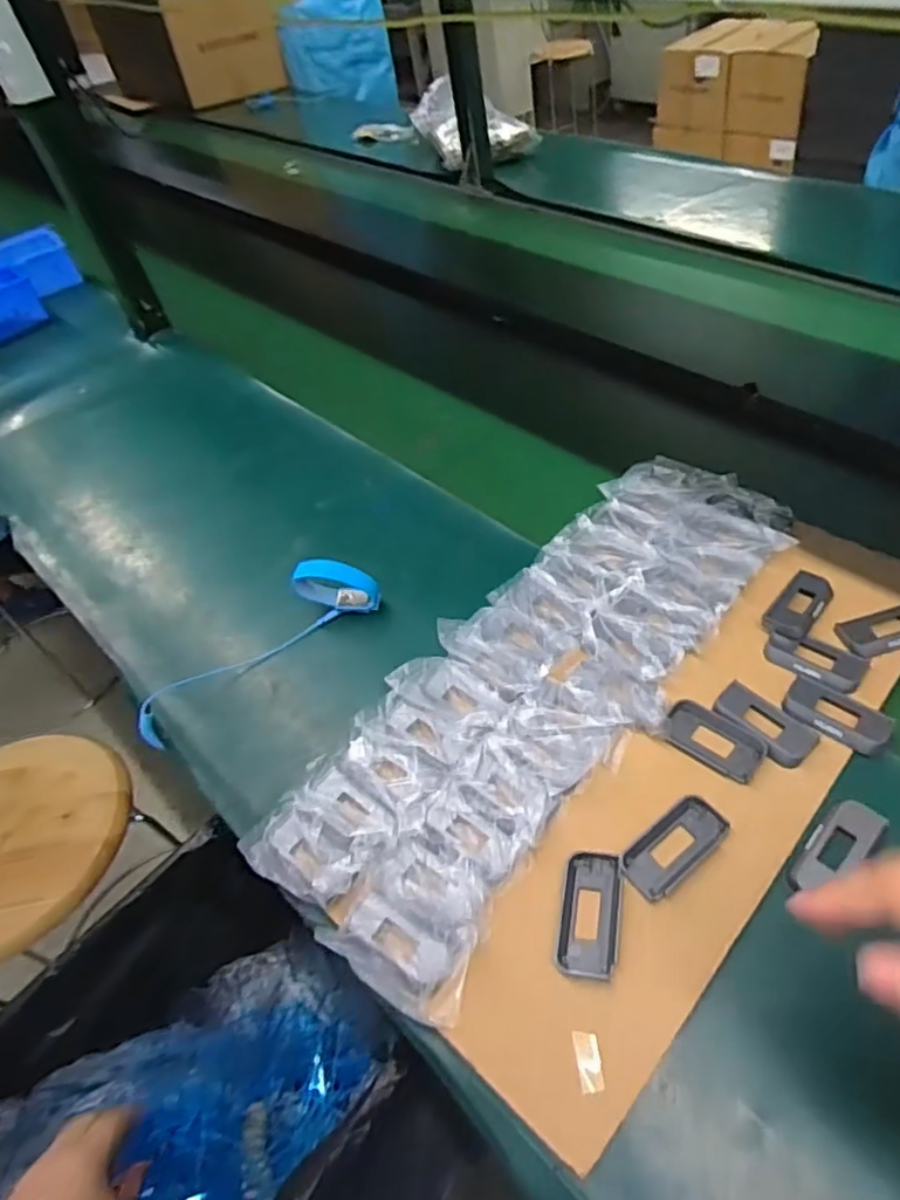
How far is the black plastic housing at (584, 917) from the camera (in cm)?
45.7
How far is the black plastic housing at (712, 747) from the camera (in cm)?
52.5
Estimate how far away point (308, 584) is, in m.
0.59
